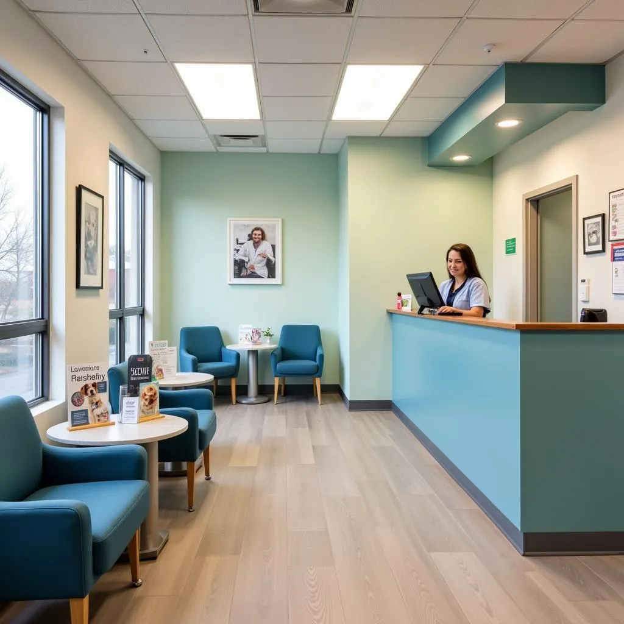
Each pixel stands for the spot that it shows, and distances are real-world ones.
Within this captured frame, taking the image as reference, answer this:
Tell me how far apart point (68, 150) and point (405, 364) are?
316cm

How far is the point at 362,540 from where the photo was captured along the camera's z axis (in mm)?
2406

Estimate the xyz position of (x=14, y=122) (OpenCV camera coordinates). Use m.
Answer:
(-1.64, -1.04, 2.74)

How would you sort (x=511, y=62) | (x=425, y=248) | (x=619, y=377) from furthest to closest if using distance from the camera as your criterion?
(x=425, y=248) > (x=511, y=62) > (x=619, y=377)

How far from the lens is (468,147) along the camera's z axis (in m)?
4.41

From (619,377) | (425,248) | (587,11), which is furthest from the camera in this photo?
(425,248)

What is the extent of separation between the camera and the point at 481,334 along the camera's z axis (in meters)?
2.71

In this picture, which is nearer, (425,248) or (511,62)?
(511,62)

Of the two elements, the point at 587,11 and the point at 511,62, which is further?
the point at 511,62

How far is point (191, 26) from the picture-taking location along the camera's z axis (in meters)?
2.91

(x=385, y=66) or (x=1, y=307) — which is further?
(x=385, y=66)

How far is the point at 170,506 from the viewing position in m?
2.82

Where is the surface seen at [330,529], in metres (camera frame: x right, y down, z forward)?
(0.09, 1.10, 2.52)

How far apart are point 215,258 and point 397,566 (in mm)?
4271

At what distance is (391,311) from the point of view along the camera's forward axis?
4.88 metres

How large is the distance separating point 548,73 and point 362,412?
10.8 ft

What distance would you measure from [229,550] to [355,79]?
3.22 metres

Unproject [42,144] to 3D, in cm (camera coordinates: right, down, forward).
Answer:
(-163, -102, 303)

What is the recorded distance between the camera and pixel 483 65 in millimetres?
3424

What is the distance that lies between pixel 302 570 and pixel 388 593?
1.25 feet

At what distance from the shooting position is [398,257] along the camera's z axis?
199 inches

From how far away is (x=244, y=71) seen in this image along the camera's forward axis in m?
3.53

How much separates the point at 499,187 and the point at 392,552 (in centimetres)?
386
